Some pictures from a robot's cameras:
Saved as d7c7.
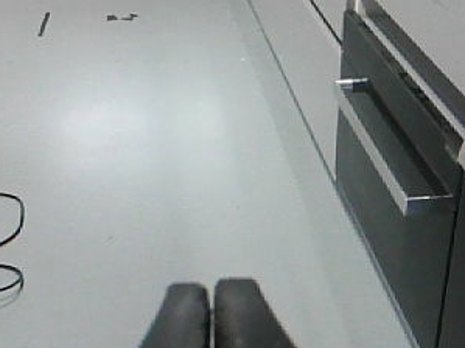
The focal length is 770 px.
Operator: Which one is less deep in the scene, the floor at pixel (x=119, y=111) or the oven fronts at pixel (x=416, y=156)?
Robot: the oven fronts
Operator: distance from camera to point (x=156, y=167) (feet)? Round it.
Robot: approx. 7 ft
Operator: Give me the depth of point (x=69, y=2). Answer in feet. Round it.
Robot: approx. 11 ft
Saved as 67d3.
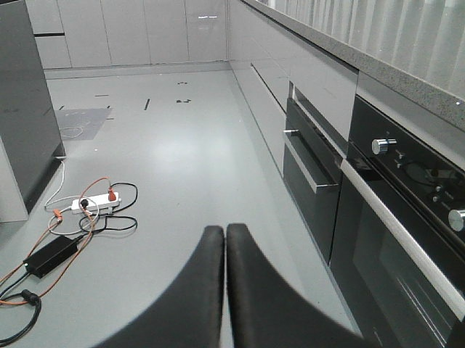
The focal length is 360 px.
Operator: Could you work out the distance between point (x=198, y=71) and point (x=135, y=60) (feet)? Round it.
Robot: approx. 2 ft
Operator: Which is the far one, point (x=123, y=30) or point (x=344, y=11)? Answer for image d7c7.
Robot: point (x=123, y=30)
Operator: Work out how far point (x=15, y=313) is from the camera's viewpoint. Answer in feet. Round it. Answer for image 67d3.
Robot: approx. 4 ft
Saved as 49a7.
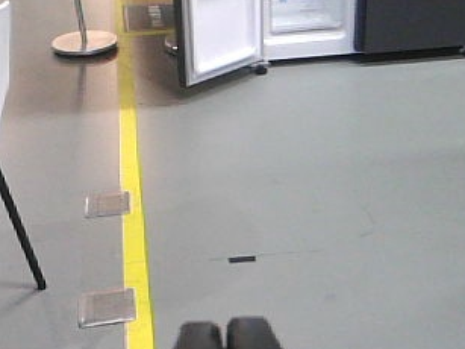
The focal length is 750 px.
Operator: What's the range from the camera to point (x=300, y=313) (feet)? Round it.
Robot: approx. 5 ft
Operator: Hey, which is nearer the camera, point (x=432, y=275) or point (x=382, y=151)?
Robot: point (x=432, y=275)
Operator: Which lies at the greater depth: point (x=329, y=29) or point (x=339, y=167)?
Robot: point (x=329, y=29)
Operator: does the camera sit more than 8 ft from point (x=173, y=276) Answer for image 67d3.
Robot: no
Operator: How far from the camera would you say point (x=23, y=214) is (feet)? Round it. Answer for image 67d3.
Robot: approx. 5 ft
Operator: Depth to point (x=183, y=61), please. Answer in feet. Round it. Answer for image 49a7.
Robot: approx. 8 ft
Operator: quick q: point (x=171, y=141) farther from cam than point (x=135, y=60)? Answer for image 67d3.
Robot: no
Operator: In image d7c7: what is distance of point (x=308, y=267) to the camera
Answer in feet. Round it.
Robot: approx. 5 ft
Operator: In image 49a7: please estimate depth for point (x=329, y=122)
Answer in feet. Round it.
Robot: approx. 8 ft
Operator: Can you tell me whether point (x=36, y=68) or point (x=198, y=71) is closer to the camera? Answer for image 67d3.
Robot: point (x=36, y=68)
